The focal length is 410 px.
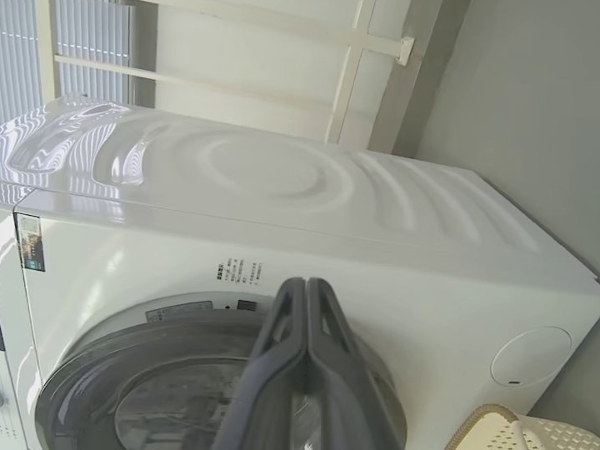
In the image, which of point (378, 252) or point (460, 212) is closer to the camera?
point (378, 252)

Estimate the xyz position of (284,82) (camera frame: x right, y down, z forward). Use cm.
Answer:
(-4.0, -37.0, 106.4)

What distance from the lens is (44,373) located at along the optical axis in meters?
0.468

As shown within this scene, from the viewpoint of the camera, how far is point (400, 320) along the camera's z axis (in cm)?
44.6

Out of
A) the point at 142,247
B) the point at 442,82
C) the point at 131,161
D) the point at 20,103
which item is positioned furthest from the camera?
the point at 20,103

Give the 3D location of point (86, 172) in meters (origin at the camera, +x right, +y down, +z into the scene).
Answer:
(-0.240, -0.060, 0.456)

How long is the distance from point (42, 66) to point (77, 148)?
0.640 meters

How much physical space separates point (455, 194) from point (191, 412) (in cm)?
47.0

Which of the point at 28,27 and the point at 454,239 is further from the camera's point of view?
the point at 28,27

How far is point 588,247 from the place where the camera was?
0.498 metres

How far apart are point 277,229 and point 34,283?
0.252 metres

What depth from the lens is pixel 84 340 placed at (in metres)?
0.427

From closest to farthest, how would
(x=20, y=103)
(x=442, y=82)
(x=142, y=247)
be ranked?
1. (x=142, y=247)
2. (x=442, y=82)
3. (x=20, y=103)

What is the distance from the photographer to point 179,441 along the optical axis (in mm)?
553

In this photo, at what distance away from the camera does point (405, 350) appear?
0.471 metres

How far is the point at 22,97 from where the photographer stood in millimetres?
1128

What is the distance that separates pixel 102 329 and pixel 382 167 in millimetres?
448

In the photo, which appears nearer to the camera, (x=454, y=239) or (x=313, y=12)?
(x=454, y=239)

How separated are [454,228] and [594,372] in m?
0.226

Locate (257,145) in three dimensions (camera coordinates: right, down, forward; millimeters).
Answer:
(-64, -120, 617)

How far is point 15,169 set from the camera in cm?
43.2

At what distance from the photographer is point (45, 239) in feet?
1.259

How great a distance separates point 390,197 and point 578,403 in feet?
1.078
